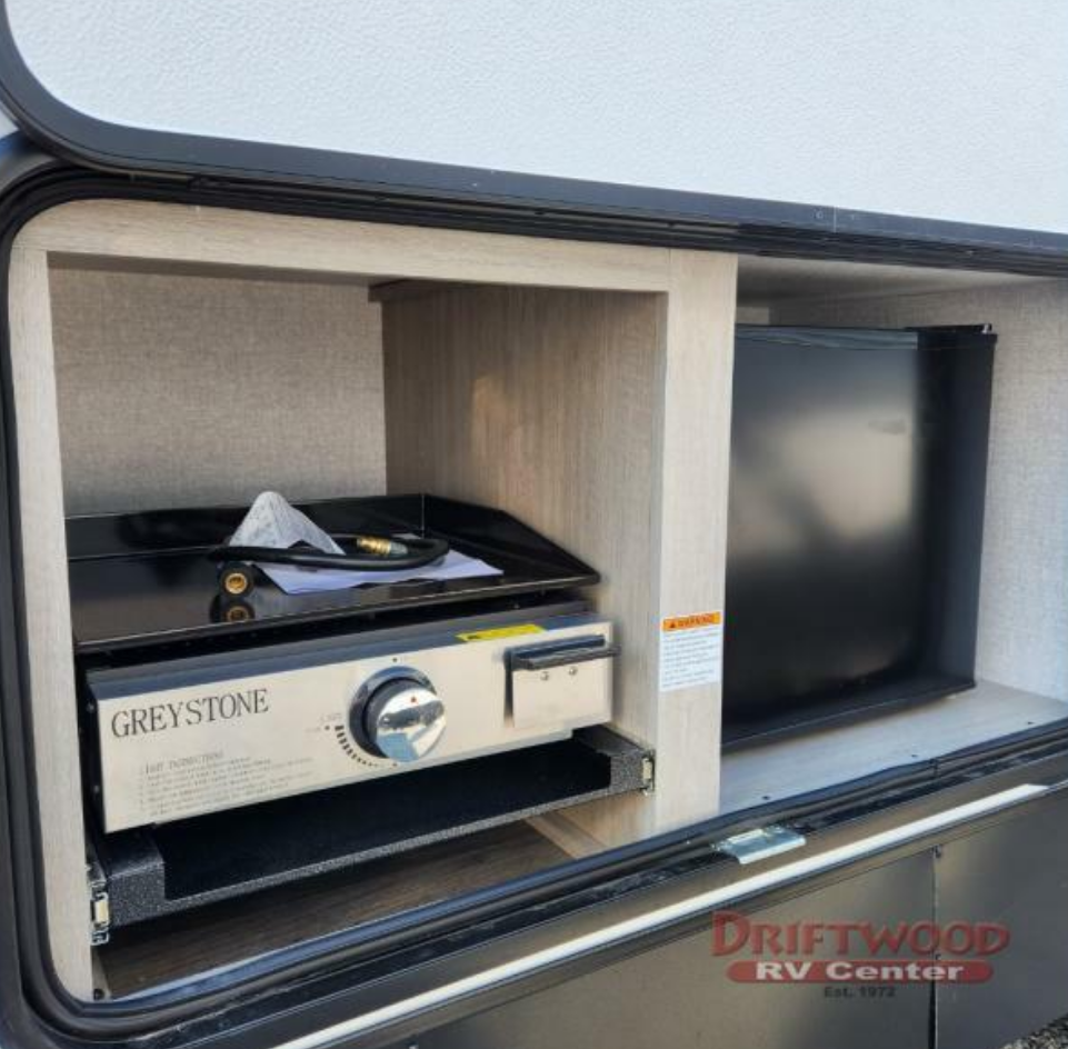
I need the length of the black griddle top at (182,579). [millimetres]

Maybe 451 mm.

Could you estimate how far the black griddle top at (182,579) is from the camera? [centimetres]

The depth is 129.5 cm.

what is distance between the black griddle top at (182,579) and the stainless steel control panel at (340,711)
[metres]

Somewhere around 0.242 m.

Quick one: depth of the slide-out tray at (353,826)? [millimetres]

Somewhere near 1206 mm.

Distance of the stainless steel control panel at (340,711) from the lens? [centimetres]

Around 113.5 cm.

